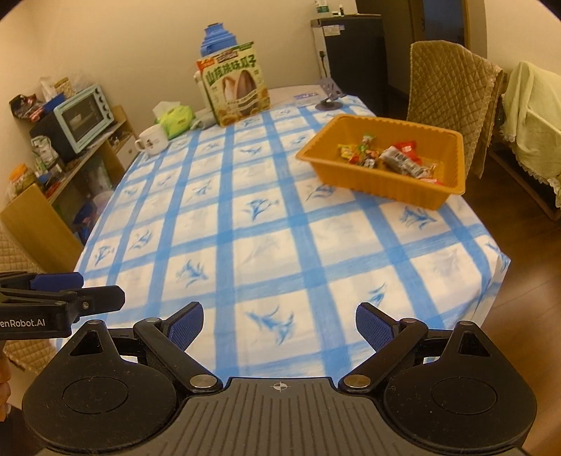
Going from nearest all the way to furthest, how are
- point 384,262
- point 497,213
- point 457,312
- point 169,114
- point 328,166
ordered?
point 457,312
point 384,262
point 328,166
point 169,114
point 497,213

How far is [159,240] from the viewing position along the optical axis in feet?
1.475

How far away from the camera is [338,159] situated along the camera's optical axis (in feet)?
1.647

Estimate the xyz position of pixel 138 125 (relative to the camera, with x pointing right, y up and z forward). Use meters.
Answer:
(-0.902, 0.750, 1.379)

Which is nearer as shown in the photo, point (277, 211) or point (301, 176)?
point (277, 211)

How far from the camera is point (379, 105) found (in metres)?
1.099

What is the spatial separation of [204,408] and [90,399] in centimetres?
2.8

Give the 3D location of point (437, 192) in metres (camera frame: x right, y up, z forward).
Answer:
(0.224, 0.072, 0.322)

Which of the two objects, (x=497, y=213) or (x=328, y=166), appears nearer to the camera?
(x=328, y=166)

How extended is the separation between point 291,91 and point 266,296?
889 mm

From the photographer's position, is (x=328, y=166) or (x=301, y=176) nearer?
(x=328, y=166)

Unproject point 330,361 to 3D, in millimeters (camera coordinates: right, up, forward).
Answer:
(54, -126, 255)

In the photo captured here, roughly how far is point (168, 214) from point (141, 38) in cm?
129.9

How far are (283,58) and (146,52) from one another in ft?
2.590

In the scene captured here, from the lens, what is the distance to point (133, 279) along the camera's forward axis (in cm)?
39.7

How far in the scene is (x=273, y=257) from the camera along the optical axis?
368 millimetres

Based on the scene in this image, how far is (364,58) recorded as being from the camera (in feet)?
3.085

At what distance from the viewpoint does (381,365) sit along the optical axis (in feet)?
0.205

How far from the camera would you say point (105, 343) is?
0.064m

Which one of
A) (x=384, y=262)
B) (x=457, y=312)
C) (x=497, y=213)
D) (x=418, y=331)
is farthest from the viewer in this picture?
(x=497, y=213)

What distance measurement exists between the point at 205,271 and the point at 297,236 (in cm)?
14.6

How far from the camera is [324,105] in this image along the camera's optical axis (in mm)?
733

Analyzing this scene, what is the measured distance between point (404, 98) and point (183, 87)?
2.482m
